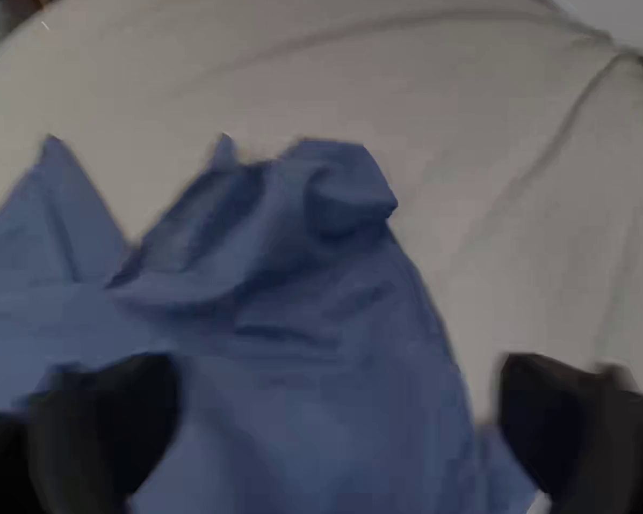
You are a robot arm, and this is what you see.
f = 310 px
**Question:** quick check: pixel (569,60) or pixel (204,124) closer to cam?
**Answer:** Pixel (204,124).

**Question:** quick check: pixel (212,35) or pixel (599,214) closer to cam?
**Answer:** Pixel (599,214).

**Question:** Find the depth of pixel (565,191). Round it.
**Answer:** 9 inches.

